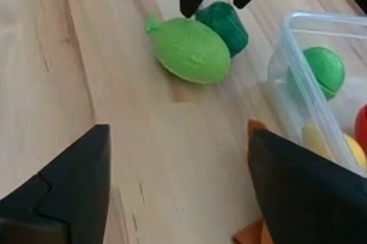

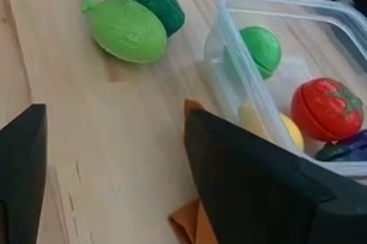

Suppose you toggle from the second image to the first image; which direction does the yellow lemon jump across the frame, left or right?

right

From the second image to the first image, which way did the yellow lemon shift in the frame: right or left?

right

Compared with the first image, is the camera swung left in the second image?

no

